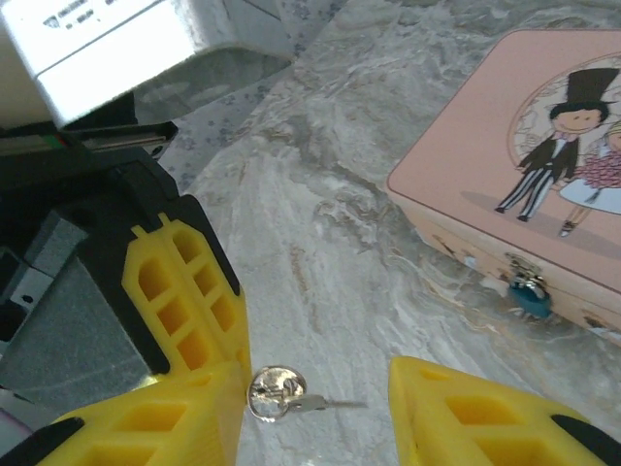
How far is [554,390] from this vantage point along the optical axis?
24.6cm

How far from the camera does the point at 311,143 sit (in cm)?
53.6

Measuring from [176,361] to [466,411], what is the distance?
0.07m

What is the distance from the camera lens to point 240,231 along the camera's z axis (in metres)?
0.52

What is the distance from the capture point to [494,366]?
272mm

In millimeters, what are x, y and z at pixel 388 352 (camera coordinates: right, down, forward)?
(64, 102, 320)

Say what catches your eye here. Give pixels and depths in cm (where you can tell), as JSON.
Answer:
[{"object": "key", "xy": [291, 398]}, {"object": "white label", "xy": [97, 29]}, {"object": "padlock", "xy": [530, 294], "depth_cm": 24.3}, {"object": "marbled bench", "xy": [320, 252], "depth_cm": 41.9}, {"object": "pink tin", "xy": [485, 146], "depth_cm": 26.9}]

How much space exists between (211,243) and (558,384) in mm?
250

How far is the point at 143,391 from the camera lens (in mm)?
75

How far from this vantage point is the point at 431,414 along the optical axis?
6.5 centimetres

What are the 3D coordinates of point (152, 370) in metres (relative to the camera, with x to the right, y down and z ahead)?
(-0.037, 0.032, 0.088)

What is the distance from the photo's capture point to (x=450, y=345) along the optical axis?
0.29 m

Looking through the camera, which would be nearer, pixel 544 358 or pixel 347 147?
pixel 544 358

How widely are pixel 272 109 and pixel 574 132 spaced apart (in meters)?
0.50

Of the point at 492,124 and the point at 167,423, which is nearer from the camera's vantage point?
the point at 167,423

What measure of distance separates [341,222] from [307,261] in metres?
0.06

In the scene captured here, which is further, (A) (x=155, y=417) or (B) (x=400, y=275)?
(B) (x=400, y=275)

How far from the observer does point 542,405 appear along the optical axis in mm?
67
